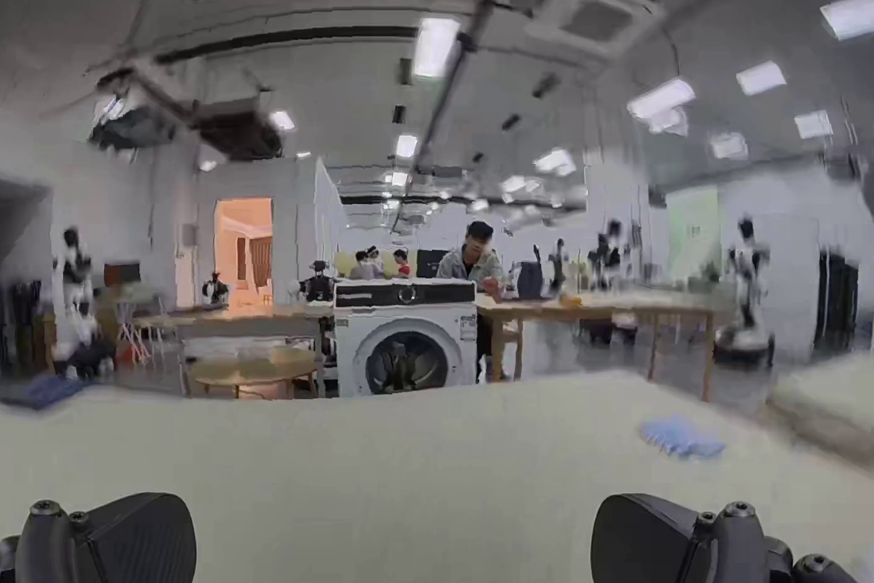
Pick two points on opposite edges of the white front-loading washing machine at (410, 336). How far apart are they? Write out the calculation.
Physical span: about 57.9 cm
Edges: (335, 339), (476, 335)
Apparent span = sqrt((476 - 335)^2 + (339 - 335)^2) = 141 px
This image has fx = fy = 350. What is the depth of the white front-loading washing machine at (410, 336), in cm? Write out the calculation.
Depth = focal length * physical span / apparent span = 350 * 57.9 / 141 = 143.7 cm
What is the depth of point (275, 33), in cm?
297.6
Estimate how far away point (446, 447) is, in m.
0.63
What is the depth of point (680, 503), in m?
0.35
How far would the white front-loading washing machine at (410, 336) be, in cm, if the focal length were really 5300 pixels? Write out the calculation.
Depth = focal length * physical span / apparent span = 5300 * 57.9 / 141 = 2176.4 cm
